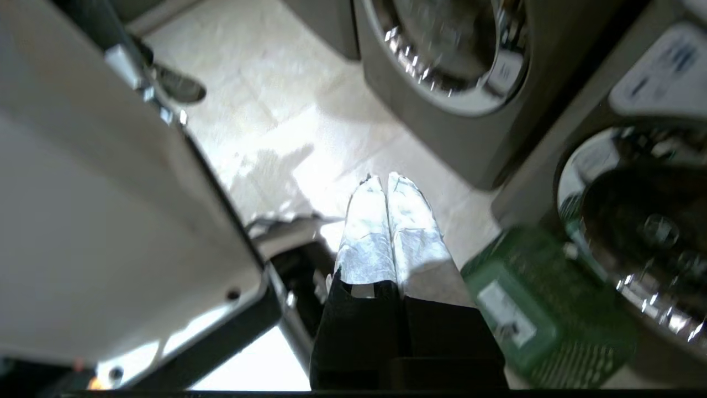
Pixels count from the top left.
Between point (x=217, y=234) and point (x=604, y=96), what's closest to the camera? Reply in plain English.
The closer one is point (x=217, y=234).
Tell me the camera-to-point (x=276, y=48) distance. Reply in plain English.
It's 1.535 metres away.
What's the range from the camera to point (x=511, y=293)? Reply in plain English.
Estimated at 1.108 metres.
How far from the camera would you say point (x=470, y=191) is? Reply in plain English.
That's 1.237 metres.
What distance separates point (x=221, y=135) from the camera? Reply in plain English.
1.429 metres or so.
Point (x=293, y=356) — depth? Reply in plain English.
Around 0.247 metres.
